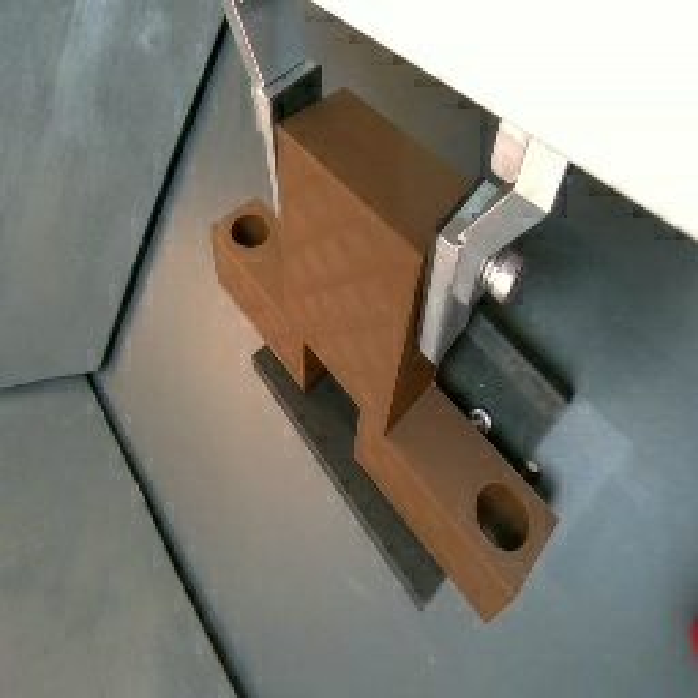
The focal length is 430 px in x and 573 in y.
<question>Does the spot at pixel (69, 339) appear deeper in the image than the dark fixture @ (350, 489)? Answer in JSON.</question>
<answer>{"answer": true}</answer>
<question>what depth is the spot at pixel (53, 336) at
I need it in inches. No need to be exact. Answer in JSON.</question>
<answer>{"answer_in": 13}</answer>
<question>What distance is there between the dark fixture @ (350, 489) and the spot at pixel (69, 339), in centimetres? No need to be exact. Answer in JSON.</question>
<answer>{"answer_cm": 27}</answer>
